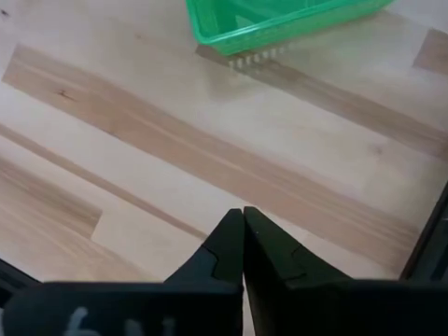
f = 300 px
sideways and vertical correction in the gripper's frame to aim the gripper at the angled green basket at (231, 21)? 0.005 m right; 0.082 m up
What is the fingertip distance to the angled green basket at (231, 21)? 0.190 m
